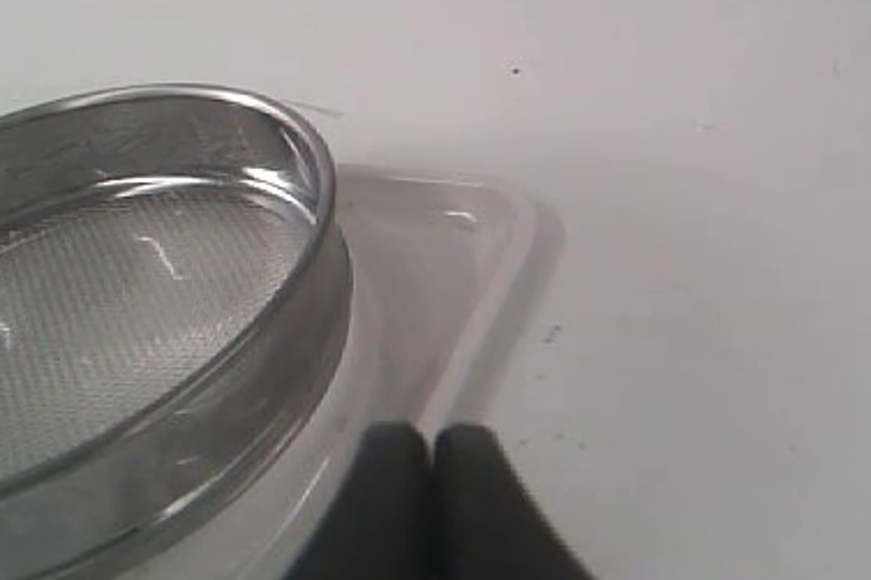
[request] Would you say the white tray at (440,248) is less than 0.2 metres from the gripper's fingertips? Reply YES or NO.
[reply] NO
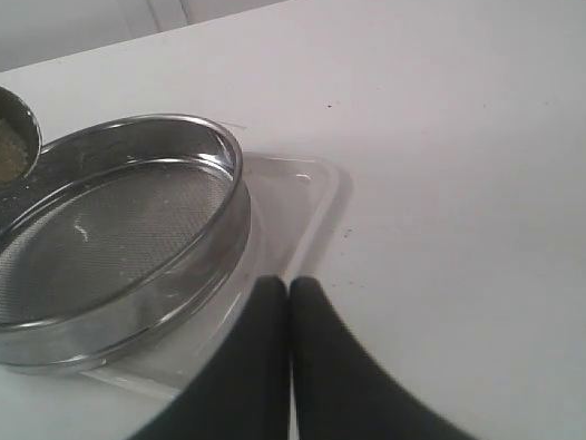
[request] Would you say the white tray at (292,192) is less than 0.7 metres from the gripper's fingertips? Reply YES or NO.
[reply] YES
